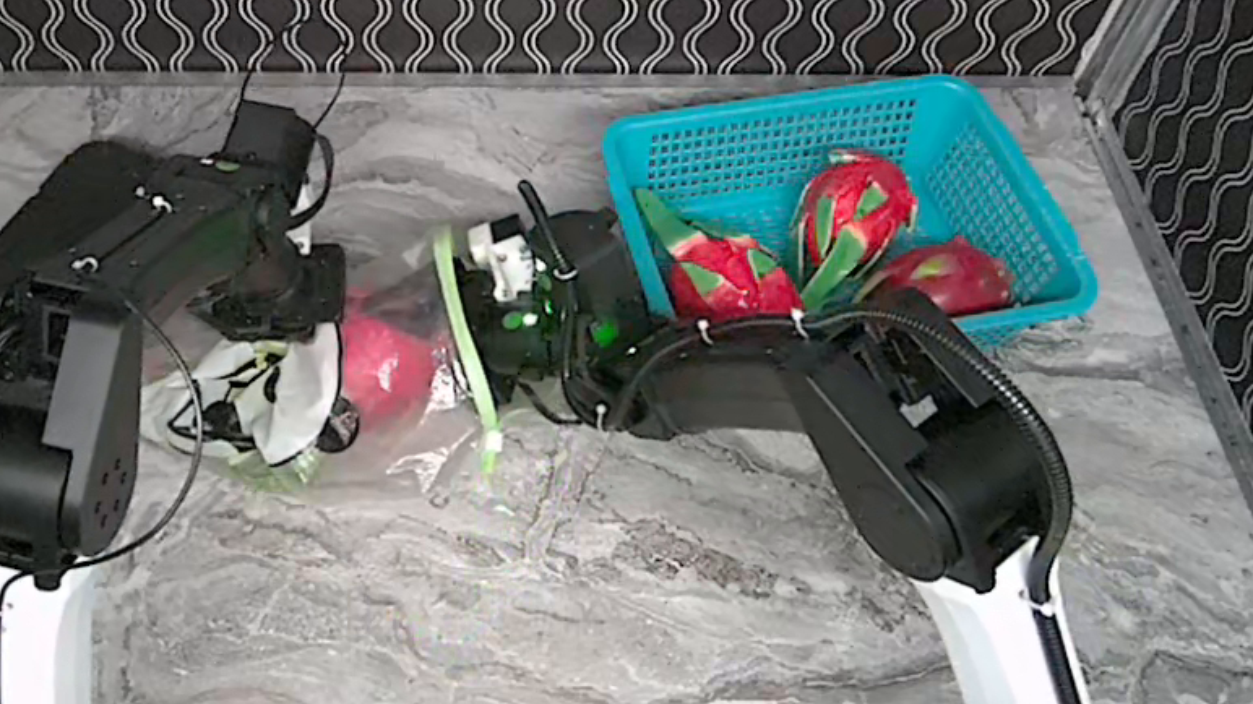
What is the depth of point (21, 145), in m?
1.179
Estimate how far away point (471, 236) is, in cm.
99.8
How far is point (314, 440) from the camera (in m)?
0.910
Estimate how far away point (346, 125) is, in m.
1.201
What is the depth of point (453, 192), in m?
1.144
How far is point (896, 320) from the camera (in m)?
0.631
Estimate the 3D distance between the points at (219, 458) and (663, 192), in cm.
45.8
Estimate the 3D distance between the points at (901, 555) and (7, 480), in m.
0.429
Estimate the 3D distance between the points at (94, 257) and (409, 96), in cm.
63.0
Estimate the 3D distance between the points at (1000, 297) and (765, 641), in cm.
34.3
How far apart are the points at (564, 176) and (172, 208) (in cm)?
53.5
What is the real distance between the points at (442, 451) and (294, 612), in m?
0.165
